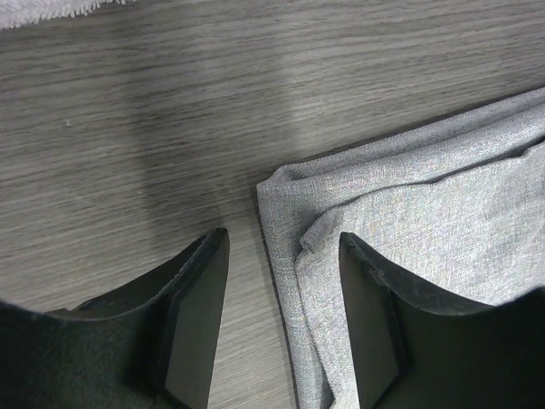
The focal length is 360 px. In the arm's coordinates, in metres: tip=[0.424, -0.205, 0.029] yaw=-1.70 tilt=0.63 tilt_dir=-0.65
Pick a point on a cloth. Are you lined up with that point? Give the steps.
Cloth: pixel (465, 198)
Going straight down, the gripper lands at: (281, 235)
Gap right in the image ≈ 0.106 m
Gap up in the image ≈ 0.003 m
Image right, in the arm's axes = (cos(yaw), sin(yaw)) = (cos(-1.70), sin(-1.70)) = (-0.129, -0.992)
Image up, in the arm's axes = (-sin(yaw), cos(yaw)) = (0.992, -0.129)
Move = gap right × image right + gap up × image up = 0.106 × (-0.129, -0.992) + 0.003 × (0.992, -0.129) = (-0.011, -0.106) m
Target = tip + move = (0.424, -0.205) + (-0.011, -0.106) = (0.413, -0.311) m
Distance to move = √((-0.011)² + (-0.106)²) = 0.107 m
Lined up (within 0.02 m)? 0.107 ≥ 0.02, so no
